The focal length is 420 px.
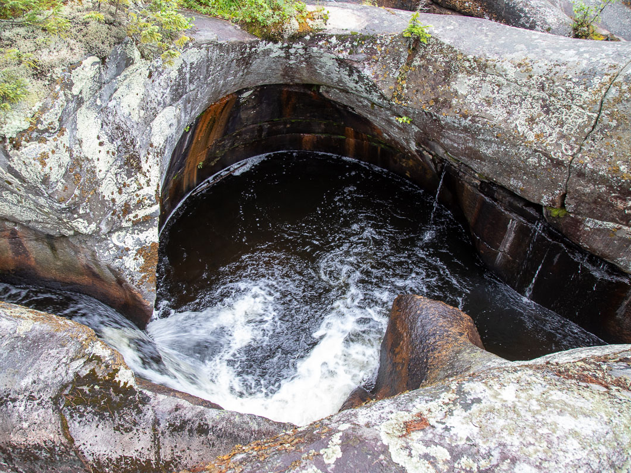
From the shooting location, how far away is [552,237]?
4842 mm

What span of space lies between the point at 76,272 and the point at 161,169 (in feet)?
4.34

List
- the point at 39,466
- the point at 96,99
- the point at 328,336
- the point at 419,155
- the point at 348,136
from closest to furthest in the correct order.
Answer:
1. the point at 39,466
2. the point at 96,99
3. the point at 328,336
4. the point at 419,155
5. the point at 348,136

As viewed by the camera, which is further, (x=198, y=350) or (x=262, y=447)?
(x=198, y=350)

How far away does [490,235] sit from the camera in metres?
5.59

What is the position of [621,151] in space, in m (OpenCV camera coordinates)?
(2.81, -0.78, 3.94)

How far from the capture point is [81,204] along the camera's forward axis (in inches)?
141

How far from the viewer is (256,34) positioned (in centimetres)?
501

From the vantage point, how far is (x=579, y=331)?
5.05 meters

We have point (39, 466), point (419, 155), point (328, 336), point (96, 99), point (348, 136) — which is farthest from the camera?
point (348, 136)

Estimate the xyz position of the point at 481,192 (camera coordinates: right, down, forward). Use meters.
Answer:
(2.08, -0.55, 5.35)

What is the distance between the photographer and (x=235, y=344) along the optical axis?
16.3 feet

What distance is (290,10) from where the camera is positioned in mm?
5025

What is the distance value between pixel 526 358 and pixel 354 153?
13.9ft

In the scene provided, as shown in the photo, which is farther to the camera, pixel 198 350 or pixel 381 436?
pixel 198 350

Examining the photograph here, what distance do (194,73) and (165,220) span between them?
2.38 meters

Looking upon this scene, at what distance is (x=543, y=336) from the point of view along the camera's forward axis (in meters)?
5.10

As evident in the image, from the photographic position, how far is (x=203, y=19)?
15.8 ft

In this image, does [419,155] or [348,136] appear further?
[348,136]

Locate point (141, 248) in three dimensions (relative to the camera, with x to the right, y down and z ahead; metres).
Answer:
(-1.72, 0.12, 4.11)

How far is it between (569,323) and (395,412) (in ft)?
13.5

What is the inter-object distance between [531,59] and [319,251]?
3410mm

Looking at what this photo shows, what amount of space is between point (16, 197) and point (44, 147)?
2.06 feet
